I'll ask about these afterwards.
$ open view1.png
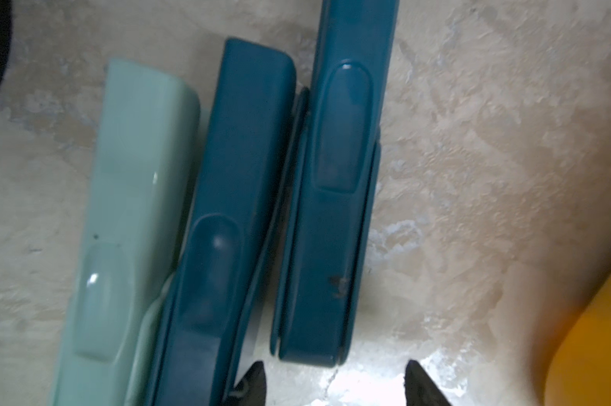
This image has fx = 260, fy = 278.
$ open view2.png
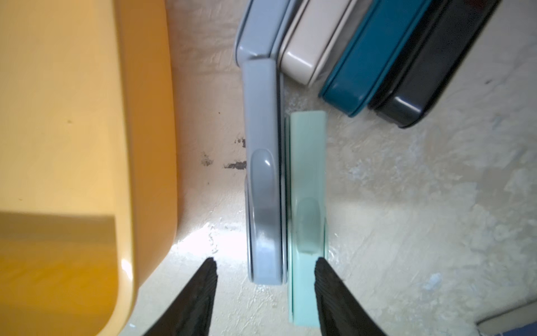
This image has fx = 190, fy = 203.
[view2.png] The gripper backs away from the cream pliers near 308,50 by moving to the left.
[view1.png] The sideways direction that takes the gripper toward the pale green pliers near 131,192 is left.
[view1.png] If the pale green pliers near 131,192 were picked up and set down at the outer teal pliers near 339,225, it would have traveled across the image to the right.
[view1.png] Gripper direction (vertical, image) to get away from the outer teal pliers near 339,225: down.
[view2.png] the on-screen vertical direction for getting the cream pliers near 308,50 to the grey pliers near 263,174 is down
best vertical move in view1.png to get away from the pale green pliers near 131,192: down
